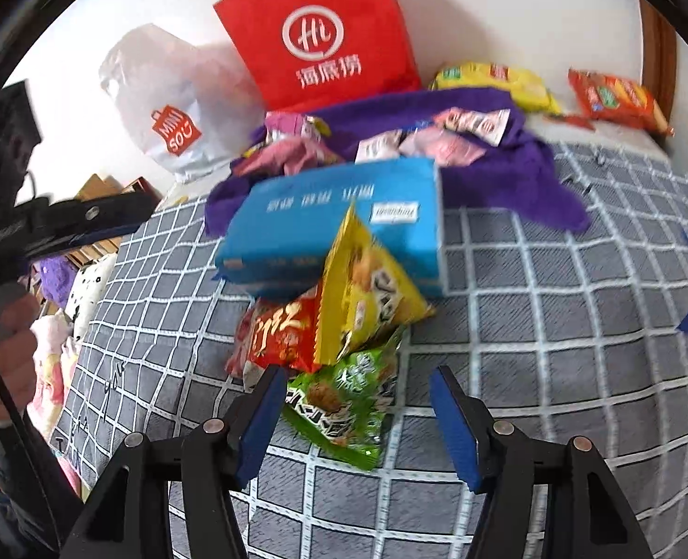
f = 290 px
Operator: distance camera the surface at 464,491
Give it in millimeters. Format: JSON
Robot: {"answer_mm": 104}
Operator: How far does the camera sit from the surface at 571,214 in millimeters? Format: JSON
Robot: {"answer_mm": 167}
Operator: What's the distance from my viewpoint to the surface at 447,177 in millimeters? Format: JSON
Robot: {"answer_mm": 199}
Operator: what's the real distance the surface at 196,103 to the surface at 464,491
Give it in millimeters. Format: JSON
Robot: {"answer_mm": 525}
